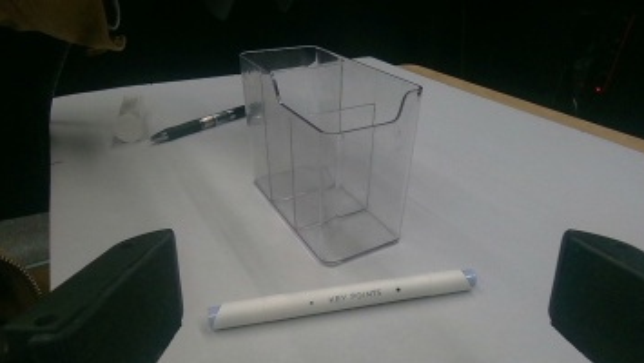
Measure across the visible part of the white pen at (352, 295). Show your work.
Physical size ≈ 14.6 cm
Endpoints: (208, 318), (475, 276)
Size in pixels = sqrt((475 - 208)^2 + (318 - 276)^2) = 270 px
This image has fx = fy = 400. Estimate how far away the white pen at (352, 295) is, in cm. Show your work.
Distance = focal length * physical size / size in pixels = 400 * 14.6 / 270 = 21.6 cm
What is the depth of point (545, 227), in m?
0.28
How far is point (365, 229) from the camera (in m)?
0.24
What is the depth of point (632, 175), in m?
0.35
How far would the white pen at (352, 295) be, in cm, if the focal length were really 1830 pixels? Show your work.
Distance = focal length * physical size / size in pixels = 1830 * 14.6 / 270 = 99.0 cm
